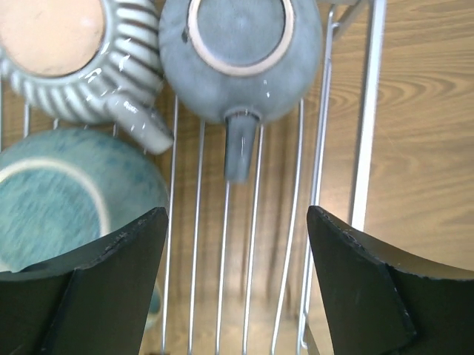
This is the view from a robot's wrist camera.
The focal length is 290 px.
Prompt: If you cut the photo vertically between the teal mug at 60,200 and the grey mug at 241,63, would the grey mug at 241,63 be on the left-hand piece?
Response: no

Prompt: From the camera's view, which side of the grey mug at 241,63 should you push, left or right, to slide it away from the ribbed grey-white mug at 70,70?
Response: left

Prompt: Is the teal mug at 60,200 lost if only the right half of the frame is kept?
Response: yes

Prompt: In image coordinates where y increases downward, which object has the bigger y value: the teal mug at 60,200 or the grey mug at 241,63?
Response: the teal mug

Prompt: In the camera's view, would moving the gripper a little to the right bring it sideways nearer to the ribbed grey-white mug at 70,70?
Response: no

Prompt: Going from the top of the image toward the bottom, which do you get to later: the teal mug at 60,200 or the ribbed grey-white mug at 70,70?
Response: the teal mug

